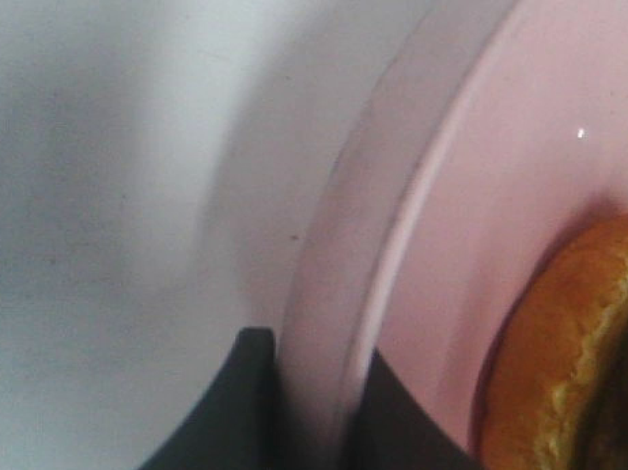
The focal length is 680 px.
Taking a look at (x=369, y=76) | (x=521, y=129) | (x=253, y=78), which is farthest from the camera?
(x=369, y=76)

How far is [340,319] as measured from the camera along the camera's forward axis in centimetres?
8.7

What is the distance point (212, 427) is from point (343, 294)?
0.075ft

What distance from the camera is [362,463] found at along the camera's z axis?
0.080 m

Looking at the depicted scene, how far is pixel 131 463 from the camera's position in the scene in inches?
6.37

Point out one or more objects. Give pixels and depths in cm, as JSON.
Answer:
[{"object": "round pink plate", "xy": [513, 175], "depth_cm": 15.0}, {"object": "golden-bunned burger", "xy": [581, 351], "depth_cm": 14.8}]

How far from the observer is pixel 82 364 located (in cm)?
15.1

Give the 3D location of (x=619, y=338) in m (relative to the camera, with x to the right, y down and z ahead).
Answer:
(0.065, 0.022, 0.149)

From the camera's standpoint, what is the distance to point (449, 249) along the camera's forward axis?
143 millimetres

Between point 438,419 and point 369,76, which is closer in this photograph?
point 438,419

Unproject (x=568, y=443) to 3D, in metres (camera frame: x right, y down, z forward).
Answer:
(0.054, 0.044, 0.148)

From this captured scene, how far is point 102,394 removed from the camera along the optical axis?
15.5 cm

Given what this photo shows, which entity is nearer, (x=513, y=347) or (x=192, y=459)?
(x=192, y=459)

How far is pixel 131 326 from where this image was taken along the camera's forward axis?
0.157 m

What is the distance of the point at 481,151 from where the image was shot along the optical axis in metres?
0.142

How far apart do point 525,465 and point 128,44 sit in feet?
0.414

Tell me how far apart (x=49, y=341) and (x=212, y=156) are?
0.056 metres

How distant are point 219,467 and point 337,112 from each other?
5.09 inches
